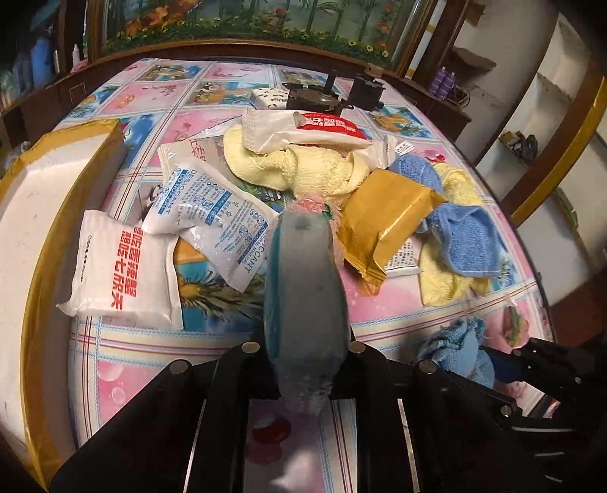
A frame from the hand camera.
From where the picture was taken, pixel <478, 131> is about 1.097 m away.
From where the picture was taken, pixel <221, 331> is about 0.118 m away.
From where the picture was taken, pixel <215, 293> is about 0.129 m away.
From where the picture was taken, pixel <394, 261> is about 0.175 m away.
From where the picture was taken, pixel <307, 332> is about 0.066 m away.
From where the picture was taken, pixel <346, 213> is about 0.156 m away.
